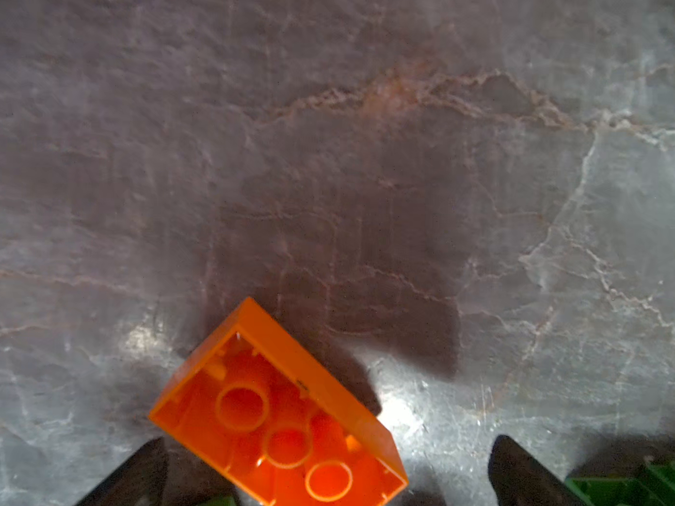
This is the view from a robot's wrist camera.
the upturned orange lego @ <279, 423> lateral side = left
